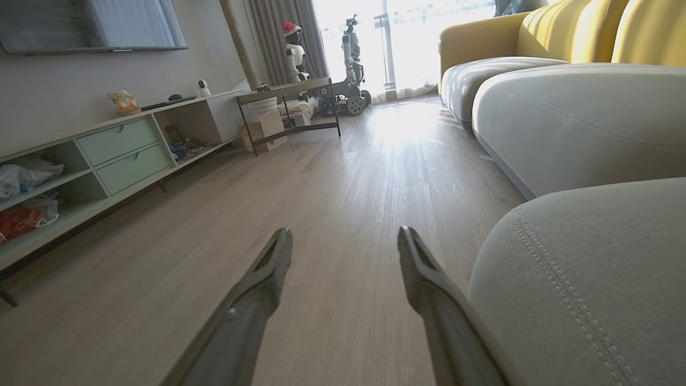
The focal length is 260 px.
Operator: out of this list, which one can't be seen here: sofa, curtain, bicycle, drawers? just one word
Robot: bicycle
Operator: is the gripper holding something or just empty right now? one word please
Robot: empty
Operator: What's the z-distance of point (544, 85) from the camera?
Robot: 30.8 inches
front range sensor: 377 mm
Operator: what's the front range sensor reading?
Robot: the front range sensor reads 377 mm.
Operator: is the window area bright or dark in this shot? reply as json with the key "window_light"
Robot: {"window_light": "bright"}
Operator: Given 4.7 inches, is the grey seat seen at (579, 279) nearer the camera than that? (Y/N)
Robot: N
